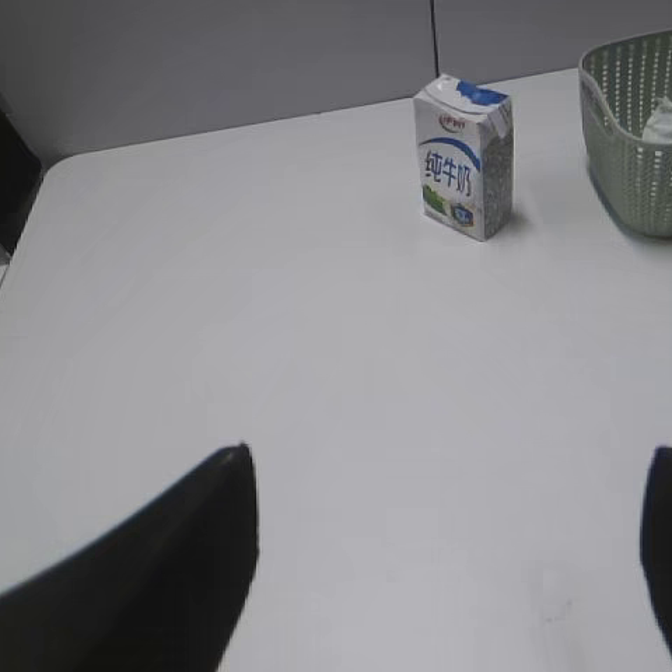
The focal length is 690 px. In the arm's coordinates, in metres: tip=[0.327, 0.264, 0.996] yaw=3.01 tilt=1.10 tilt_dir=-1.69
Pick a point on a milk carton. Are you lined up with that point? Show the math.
Milk carton: pixel (465, 160)
Where the gripper would land if lowered straight down: below the picture
Error right in the picture ≈ 0.013 m
Error up in the picture ≈ 0.350 m
Picture right, in the arm's axes = (cos(yaw), sin(yaw)) = (cos(3.01), sin(3.01)) = (-0.991, 0.131)
Picture up, in the arm's axes = (-sin(yaw), cos(yaw)) = (-0.131, -0.991)
Move = error right · picture right + error up · picture up = 0.013 · (-0.991, 0.131) + 0.350 · (-0.131, -0.991) = (-0.059, -0.345) m
New position = tip + move = (0.327, 0.264) + (-0.059, -0.345) = (0.268, -0.081) m
Length of the move = √((-0.059)² + (-0.345)²) = 0.350 m
Lined up (within 0.02 m)? 0.350 ≥ 0.02, so no
